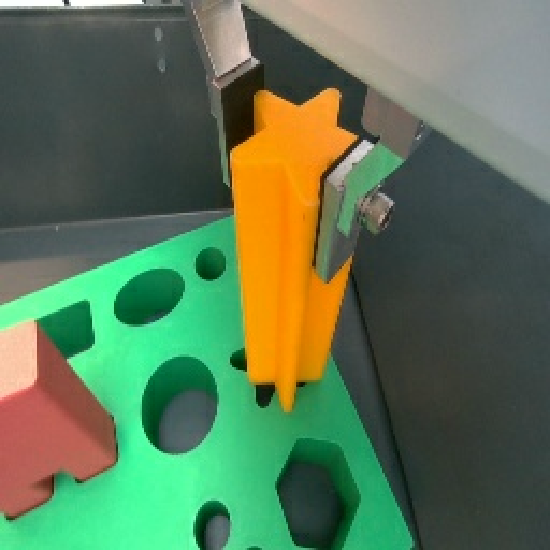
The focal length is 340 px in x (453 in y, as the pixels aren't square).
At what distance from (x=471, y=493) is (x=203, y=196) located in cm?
31.1

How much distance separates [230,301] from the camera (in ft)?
0.89

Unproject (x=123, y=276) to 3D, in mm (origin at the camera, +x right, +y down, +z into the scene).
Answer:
(-120, 1, 276)

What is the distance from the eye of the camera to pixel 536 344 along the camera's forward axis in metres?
0.22

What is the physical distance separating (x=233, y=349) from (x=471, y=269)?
0.626ft

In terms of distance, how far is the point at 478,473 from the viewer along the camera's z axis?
0.23 metres

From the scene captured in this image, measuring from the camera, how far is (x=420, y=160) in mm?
318

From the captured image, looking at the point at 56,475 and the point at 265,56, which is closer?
the point at 56,475

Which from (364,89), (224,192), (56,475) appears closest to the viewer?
(56,475)

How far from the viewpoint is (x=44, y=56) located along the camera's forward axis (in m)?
0.29

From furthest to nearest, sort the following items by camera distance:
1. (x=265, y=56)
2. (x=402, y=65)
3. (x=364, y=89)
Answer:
(x=364, y=89) → (x=265, y=56) → (x=402, y=65)

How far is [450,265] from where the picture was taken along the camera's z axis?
27.4 centimetres

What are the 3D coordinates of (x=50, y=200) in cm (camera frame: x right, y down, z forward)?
(-22.7, -5.8, 34.6)

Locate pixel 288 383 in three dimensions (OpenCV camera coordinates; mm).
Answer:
(13, 51, 209)

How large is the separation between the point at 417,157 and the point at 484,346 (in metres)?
0.15

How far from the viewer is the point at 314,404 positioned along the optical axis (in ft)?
0.78

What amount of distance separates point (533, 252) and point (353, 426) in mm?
156

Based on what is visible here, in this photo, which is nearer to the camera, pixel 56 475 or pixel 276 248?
pixel 276 248

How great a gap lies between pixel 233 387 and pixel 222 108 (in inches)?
6.01

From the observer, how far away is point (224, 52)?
130 mm

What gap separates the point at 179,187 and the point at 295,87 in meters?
0.14

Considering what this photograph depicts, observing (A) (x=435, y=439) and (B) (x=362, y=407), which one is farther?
(B) (x=362, y=407)

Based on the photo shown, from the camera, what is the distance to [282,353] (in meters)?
0.20
